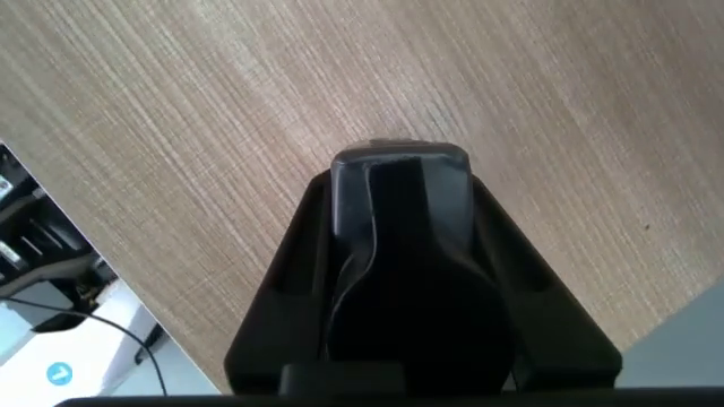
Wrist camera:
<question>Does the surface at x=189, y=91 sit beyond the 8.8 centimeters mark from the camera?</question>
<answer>yes</answer>
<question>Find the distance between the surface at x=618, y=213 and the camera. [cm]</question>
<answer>The depth of the surface at x=618, y=213 is 21.0 centimeters.</answer>
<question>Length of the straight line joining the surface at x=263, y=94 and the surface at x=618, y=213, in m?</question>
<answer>Taking depth into account, the surface at x=263, y=94 and the surface at x=618, y=213 are 0.207 meters apart.</answer>
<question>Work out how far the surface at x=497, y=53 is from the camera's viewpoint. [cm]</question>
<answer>From the lens, the surface at x=497, y=53 is about 19.4 centimeters away.</answer>
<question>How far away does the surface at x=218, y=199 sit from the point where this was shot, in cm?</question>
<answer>The camera sees the surface at x=218, y=199 at a depth of 18.4 centimeters.</answer>
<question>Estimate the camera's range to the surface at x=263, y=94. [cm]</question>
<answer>The surface at x=263, y=94 sits 18.2 centimeters from the camera.</answer>
